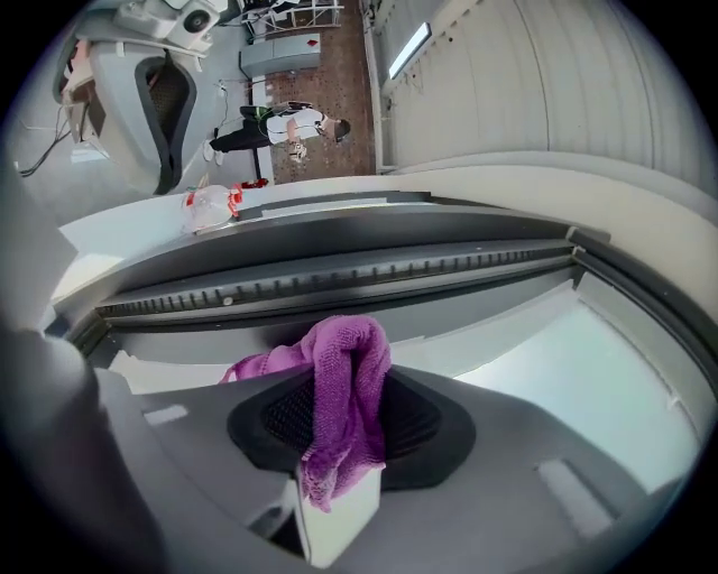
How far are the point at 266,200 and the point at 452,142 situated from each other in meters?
2.550

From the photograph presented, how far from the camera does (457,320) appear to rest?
0.480 feet

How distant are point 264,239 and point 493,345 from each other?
0.231 meters

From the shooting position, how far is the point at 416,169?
2.055 meters

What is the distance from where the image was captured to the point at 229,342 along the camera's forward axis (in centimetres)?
11.6

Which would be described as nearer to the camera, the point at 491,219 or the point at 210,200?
the point at 491,219

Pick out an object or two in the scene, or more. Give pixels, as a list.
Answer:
- cloth (342, 387)

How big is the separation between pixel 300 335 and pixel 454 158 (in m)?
2.042

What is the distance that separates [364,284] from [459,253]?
8.1 cm

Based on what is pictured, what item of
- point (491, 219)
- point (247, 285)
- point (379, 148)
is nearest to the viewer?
point (247, 285)

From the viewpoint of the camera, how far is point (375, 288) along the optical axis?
4.65 inches

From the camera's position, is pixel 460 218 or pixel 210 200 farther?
pixel 210 200

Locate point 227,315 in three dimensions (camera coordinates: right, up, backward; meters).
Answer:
(-0.098, -0.026, -0.109)

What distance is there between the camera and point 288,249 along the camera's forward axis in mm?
132

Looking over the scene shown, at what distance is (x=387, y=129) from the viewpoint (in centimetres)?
249.2

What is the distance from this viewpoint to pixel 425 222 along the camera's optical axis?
0.140m

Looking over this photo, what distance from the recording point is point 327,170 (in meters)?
2.827

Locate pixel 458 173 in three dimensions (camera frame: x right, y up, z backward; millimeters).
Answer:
(894, 951, -1221)
